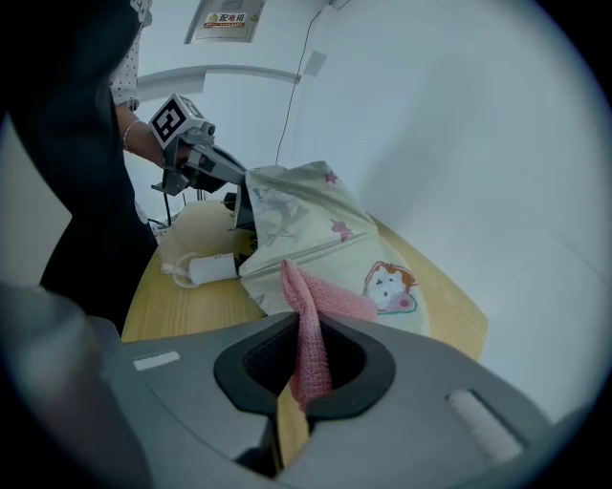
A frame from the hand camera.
[request] is the camera less than 6 cm away from the pink cloth @ column 311, row 325
True or false?
[reply] false
[request] I want to know how far the pink cloth @ column 311, row 325 is from pixel column 406, row 153. Measure in centimeters. Number only.
[reply] 50.5
[request] I'm wondering how far pixel column 336, row 321 is from pixel column 212, row 147. Measure in centimeters. Number only.
[reply] 30.7
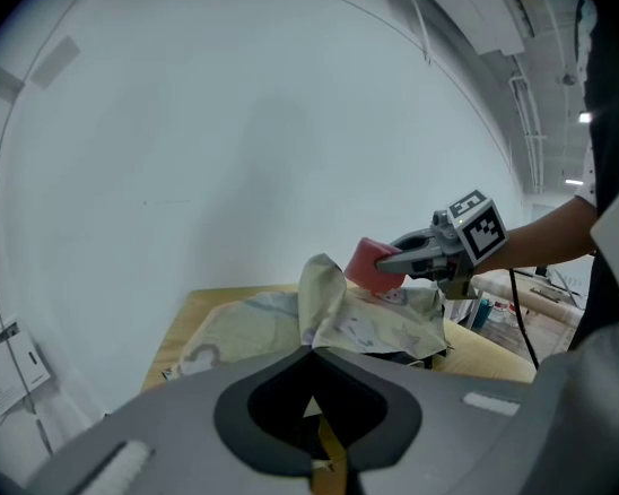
[request] is the camera less than 100 cm away from pixel column 393, row 119
True or false?
[reply] true
[request] I want to know how far pixel column 393, row 119 is from pixel column 362, row 136. Measure in centimeters. Number only.
[reply] 22.2
[request] I'm wondering how far pixel column 380, row 153 is from pixel column 346, row 176. Measure in centimeters. Number only.
[reply] 19.8
